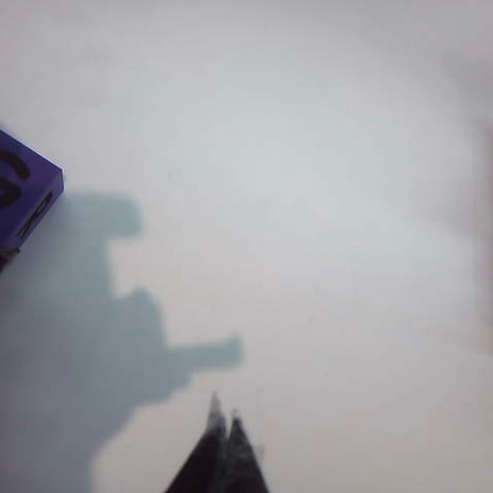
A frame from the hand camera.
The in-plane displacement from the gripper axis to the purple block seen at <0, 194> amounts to 13.0 cm to the left and 2.1 cm down.
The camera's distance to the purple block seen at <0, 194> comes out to 23.7 cm.
